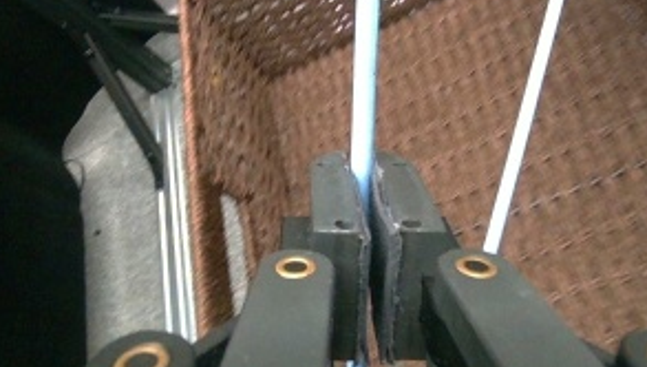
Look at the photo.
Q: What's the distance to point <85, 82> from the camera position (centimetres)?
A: Looks like 123.6 centimetres.
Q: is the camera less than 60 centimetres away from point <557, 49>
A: Yes.
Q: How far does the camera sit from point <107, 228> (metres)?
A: Estimated at 1.181 metres.
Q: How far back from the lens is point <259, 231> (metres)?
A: Close to 0.288 metres.
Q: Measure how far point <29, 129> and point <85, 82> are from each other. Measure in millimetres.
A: Close to 194 millimetres.
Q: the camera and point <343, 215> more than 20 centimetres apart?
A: No.
